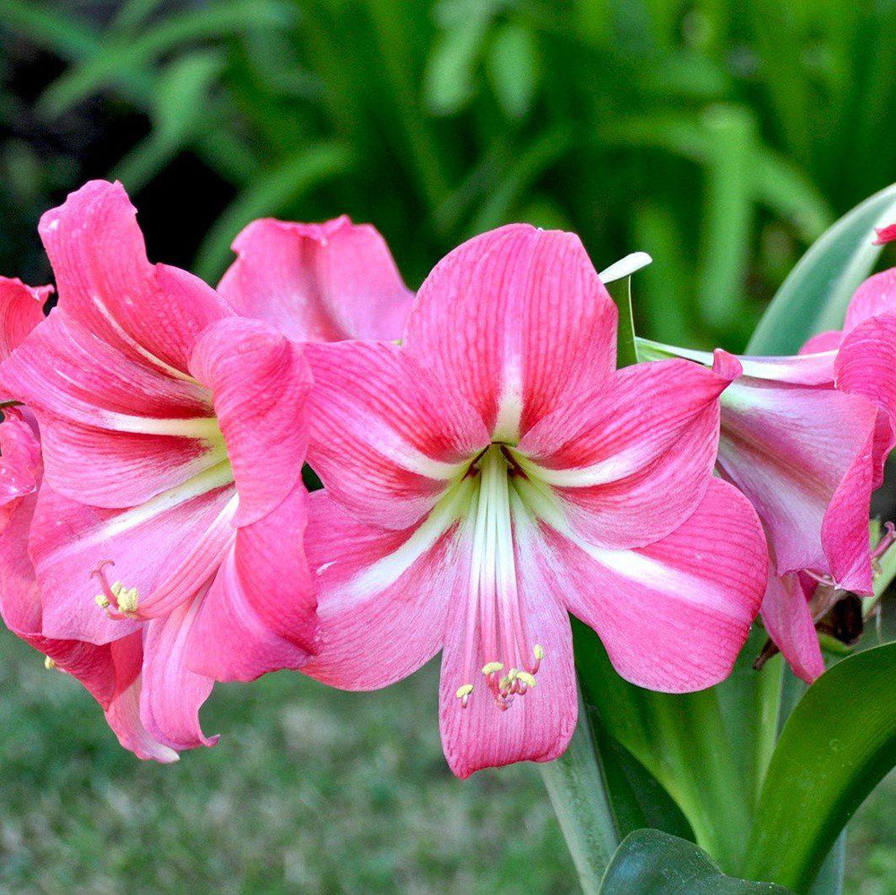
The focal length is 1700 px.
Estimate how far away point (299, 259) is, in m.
0.64
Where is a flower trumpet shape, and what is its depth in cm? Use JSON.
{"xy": [522, 503], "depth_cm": 56.8}
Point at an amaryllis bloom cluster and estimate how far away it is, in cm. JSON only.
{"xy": [408, 477], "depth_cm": 53.3}
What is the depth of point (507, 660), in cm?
53.6
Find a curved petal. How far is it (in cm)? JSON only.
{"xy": [530, 710], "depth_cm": 53.7}
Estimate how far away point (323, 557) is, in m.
0.52
